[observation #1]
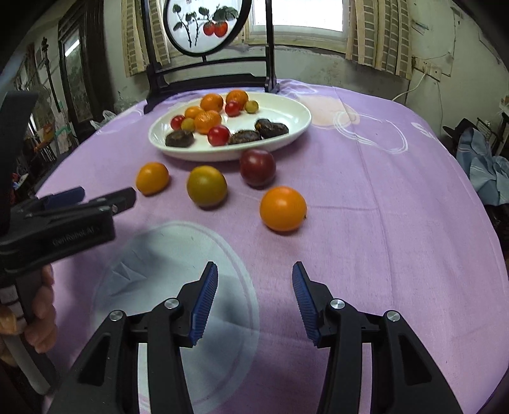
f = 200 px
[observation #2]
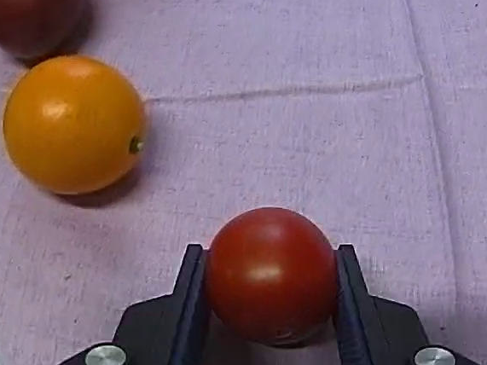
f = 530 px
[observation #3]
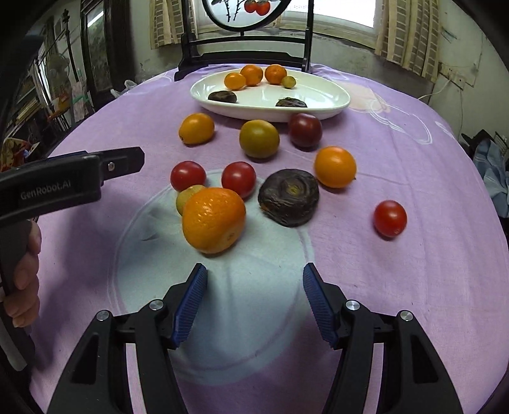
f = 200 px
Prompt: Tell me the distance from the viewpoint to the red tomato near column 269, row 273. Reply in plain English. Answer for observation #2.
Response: Somewhere near 10.3 cm.

